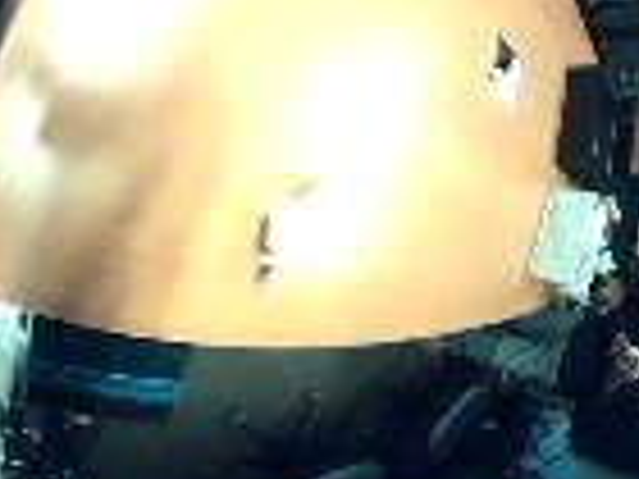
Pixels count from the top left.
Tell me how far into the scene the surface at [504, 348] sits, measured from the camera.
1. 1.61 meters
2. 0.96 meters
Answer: 1.
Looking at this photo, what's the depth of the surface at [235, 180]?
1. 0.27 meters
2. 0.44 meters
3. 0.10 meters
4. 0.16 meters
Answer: 2.
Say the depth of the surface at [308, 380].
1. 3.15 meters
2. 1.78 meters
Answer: 2.
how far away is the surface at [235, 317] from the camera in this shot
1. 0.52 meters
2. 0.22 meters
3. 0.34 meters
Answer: 1.
